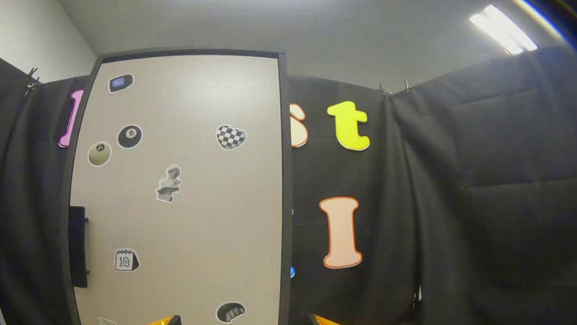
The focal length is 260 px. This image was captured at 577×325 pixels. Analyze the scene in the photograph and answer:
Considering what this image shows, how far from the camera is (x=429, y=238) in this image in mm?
766

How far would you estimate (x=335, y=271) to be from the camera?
0.996 metres

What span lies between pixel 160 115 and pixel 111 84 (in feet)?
0.458

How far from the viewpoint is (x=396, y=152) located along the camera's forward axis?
1.034m

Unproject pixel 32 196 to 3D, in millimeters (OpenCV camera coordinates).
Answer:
(-965, 71, 577)

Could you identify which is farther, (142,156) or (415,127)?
(415,127)

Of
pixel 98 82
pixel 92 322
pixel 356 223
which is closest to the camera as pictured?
pixel 92 322

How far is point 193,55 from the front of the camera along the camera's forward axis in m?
0.424

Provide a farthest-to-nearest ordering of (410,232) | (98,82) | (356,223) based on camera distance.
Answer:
(356,223) → (410,232) → (98,82)

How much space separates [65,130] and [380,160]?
1.383 m

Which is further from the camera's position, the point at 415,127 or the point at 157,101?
the point at 415,127

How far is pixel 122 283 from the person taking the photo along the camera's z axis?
282mm

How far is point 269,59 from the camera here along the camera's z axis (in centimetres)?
46.3

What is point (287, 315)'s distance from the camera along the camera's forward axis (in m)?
0.342

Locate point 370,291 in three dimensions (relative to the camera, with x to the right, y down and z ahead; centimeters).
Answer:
(36.9, 57.6, 87.9)

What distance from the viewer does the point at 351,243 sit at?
1003mm

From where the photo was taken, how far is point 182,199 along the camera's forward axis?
350 millimetres

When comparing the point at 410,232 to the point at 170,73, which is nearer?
the point at 170,73

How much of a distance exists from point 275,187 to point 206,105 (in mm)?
197

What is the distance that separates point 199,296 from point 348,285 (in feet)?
2.802

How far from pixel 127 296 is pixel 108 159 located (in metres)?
0.256

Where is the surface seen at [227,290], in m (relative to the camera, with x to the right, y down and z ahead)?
(-0.090, 0.221, 0.329)

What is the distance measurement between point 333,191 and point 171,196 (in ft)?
2.625
